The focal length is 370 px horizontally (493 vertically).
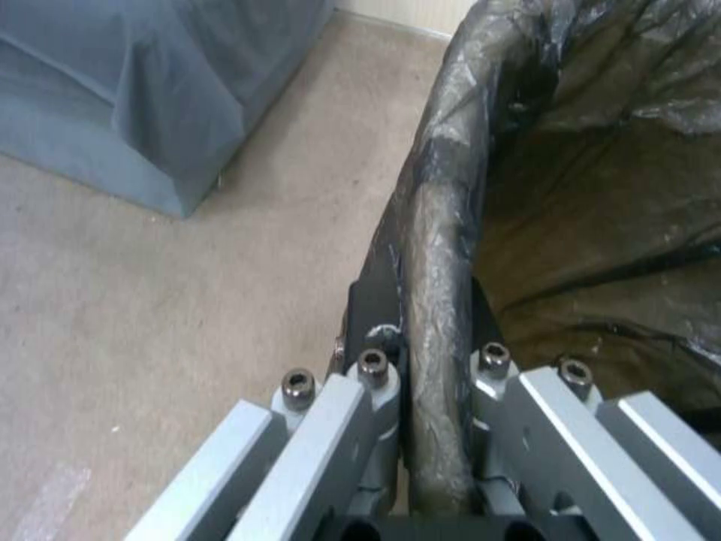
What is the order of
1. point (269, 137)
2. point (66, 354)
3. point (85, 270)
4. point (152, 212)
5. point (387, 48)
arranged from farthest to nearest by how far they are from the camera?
1. point (387, 48)
2. point (269, 137)
3. point (152, 212)
4. point (85, 270)
5. point (66, 354)

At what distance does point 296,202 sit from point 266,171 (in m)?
0.096

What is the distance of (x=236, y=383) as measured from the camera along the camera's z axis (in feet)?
1.722

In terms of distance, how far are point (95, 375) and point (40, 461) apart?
0.309ft

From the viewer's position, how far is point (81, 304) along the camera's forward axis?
574 millimetres

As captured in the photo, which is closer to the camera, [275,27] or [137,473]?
[137,473]

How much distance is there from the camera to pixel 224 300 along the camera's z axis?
1.962 ft

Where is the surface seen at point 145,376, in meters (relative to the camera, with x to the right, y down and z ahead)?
(-0.306, 0.104, 0.524)

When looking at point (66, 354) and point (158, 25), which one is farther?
point (66, 354)

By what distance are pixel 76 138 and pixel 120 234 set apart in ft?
0.446

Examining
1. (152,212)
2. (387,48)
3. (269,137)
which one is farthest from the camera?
(387,48)

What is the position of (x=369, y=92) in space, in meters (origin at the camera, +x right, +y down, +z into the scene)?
(0.021, -0.347, 0.925)

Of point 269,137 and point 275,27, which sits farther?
point 269,137

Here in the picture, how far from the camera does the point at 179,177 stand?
1.899ft

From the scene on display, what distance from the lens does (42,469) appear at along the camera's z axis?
45.2cm

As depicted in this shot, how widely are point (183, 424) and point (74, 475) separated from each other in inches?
4.95

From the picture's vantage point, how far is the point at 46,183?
2.307ft

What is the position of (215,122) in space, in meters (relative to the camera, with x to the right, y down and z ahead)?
(-0.214, -0.172, 0.544)

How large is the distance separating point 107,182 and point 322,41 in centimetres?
63.2

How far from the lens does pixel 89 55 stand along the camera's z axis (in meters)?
0.471

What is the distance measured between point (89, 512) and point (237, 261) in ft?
1.066

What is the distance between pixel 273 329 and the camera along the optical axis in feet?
1.885

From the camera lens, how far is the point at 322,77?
0.949 metres
